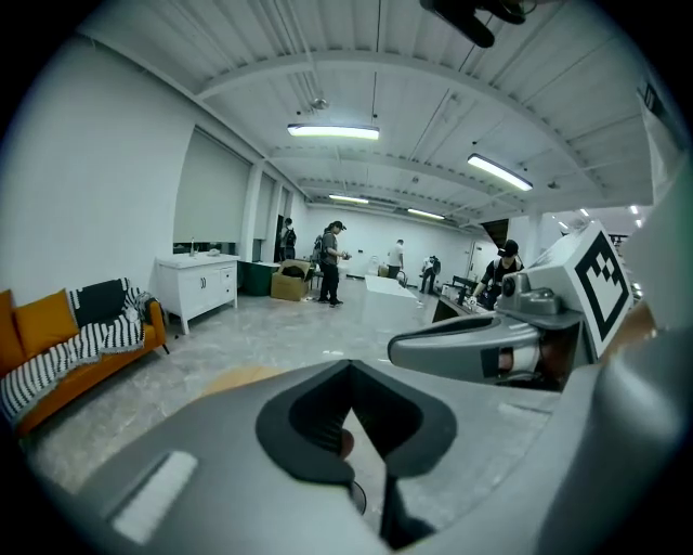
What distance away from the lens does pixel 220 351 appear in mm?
1279

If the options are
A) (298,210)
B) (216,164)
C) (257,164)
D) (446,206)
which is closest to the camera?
(216,164)

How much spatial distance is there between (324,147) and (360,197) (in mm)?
2185

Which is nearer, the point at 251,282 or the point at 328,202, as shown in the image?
the point at 251,282

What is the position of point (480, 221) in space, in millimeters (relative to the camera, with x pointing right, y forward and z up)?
(3884, 3923, 1704)

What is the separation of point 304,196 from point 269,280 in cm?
336.2

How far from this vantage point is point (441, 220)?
187.88 inches

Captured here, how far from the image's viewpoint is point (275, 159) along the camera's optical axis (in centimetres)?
280.2

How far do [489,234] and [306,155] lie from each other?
558.3 centimetres

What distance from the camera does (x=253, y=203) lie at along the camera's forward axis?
111.96 inches

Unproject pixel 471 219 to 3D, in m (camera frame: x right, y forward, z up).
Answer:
(3.671, 4.060, 1.789)

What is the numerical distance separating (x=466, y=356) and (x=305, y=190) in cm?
552.3

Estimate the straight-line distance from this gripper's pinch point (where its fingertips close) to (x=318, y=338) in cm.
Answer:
192.7

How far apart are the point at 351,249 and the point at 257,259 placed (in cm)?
283.5

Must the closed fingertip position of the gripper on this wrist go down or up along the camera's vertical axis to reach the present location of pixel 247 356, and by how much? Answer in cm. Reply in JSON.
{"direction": "down", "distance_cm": 68.1}

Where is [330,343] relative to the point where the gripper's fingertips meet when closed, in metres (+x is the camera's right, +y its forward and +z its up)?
(-0.216, 1.731, -0.695)

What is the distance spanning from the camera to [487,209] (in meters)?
3.546

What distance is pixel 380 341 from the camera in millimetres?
2006

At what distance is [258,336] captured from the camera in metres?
1.684

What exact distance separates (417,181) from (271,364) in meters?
4.246

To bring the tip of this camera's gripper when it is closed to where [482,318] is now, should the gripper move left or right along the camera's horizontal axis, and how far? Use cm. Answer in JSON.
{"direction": "right", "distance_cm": 12.4}

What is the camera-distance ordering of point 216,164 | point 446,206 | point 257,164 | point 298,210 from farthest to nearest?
1. point 298,210
2. point 446,206
3. point 257,164
4. point 216,164

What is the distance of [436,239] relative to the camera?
496.4cm

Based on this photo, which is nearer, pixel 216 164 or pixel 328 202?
pixel 216 164

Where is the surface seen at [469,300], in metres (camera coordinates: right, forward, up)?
(1.147, 1.344, -0.204)

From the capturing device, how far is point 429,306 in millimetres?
3762

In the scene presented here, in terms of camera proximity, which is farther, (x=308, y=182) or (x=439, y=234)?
(x=439, y=234)
